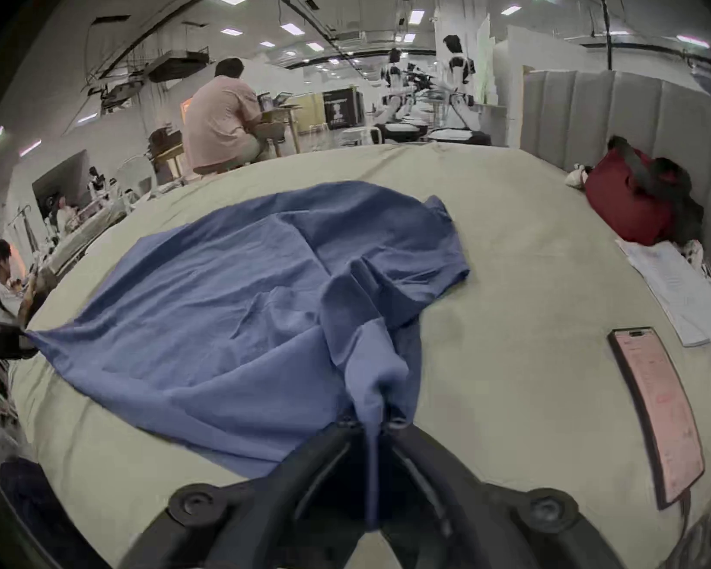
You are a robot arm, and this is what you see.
<question>Please determine how far apart pixel (438, 104) and pixel (520, 399) are.
A) 546.4 cm
B) 378.8 cm</question>
<answer>B) 378.8 cm</answer>
<question>How far off is pixel (317, 201) from whoever took this picture?
A) 50.8 cm
B) 134.8 cm
C) 31.2 cm
D) 82.7 cm</question>
<answer>C) 31.2 cm</answer>
<question>Let me know the depth of pixel (281, 146).
A) 109.6 cm
B) 179.2 cm
C) 67.1 cm</question>
<answer>B) 179.2 cm</answer>
<question>Seen from the camera, which is farther off, pixel (438, 104) or pixel (577, 224)?
A) pixel (577, 224)
B) pixel (438, 104)</question>
<answer>B) pixel (438, 104)</answer>
<question>Work out how far pixel (305, 86) is from pixel (577, 224).
A) 371.5 cm
B) 544.5 cm
C) 798.0 cm</question>
<answer>C) 798.0 cm</answer>
<question>Find the distance between pixel (593, 339) and the camera.
A) 13.5 cm
B) 23.9 cm</question>
<answer>A) 13.5 cm</answer>
<question>Need the closer of pixel (520, 399) and pixel (305, 86) to the camera.
A) pixel (520, 399)
B) pixel (305, 86)</question>
<answer>A) pixel (520, 399)</answer>
<question>Give me the direct distance from pixel (281, 146) to pixel (593, 339).
A) 219.4 cm
B) 379.8 cm</question>
<answer>A) 219.4 cm</answer>
